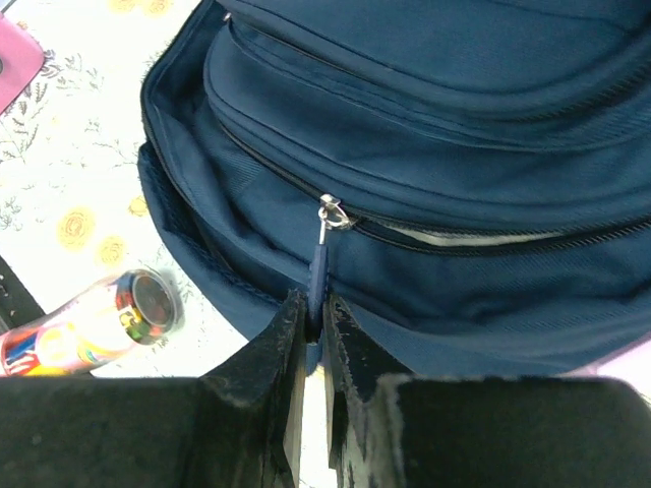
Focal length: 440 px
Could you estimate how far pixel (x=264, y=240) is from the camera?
Looks like 0.183 m.
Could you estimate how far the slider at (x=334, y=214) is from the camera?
Looks like 0.163 m.
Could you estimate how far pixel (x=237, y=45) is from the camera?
Looks like 0.195 m.
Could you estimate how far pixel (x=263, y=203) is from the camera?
Looks like 0.183 m.
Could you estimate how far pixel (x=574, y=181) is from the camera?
Looks like 0.124 m.
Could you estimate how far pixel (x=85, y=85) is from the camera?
Looks like 0.360 m.
